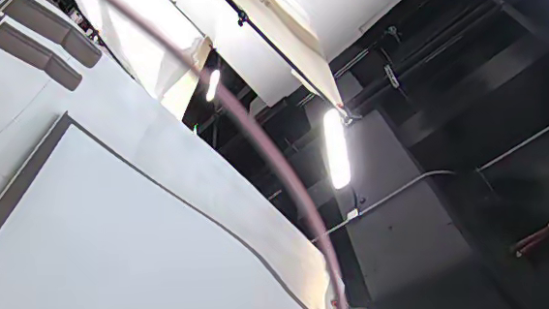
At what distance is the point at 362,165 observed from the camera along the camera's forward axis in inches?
169.36

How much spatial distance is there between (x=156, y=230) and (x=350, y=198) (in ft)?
10.621

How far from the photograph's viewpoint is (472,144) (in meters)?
4.041

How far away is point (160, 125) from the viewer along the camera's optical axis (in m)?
1.338

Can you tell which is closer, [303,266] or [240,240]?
[240,240]

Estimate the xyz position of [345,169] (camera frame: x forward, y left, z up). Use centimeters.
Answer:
(383.8, -45.7, -11.5)

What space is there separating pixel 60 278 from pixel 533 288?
306.8 centimetres

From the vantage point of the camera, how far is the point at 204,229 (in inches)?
46.87

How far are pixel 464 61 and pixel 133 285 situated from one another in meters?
4.169

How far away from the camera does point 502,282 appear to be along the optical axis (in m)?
3.038

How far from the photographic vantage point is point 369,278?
11.585 feet

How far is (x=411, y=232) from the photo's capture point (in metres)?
3.565

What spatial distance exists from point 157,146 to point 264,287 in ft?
1.379

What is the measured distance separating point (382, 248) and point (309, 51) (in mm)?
1507

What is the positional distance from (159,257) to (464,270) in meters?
2.572

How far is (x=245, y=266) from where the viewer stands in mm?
1237

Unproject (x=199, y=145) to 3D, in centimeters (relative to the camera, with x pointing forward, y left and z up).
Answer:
(146.6, 20.8, 2.3)

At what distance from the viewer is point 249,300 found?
114.6 cm

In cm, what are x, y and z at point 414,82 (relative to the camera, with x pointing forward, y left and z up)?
(484.9, -110.6, 55.9)
